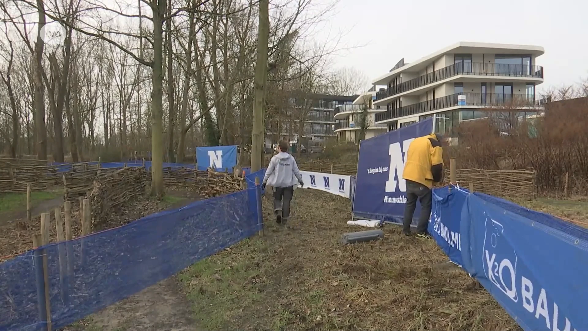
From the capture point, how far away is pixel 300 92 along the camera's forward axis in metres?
38.7

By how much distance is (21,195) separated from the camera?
1828 cm

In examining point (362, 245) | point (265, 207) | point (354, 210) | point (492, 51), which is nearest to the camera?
point (362, 245)

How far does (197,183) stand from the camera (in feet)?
64.4

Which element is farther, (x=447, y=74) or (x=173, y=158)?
(x=447, y=74)

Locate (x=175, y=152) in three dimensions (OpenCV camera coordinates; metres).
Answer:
(-11.63, -1.24, 40.66)

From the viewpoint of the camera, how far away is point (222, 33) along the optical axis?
2281 cm

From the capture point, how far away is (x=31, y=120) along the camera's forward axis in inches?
2064

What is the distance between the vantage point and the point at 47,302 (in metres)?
3.72

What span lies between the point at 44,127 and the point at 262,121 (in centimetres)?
2011

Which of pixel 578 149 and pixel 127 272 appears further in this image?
pixel 578 149

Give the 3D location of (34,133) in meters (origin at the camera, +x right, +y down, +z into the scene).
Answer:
(-31.02, -3.79, 49.69)

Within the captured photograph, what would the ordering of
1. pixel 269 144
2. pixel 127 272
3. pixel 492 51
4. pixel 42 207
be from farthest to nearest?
1. pixel 269 144
2. pixel 492 51
3. pixel 42 207
4. pixel 127 272

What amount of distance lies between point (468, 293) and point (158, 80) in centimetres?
1223

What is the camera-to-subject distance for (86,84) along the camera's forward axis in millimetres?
43031

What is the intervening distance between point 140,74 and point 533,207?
1395 inches

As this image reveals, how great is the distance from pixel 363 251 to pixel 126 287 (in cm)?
312

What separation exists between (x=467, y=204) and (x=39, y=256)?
13.6ft

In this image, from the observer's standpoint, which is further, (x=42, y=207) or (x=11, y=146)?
(x=11, y=146)

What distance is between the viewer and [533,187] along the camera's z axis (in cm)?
1656

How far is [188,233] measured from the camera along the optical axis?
5.63 m

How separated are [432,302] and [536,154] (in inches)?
660

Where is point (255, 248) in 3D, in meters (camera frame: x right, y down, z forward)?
(-0.60, 1.30, 6.54)
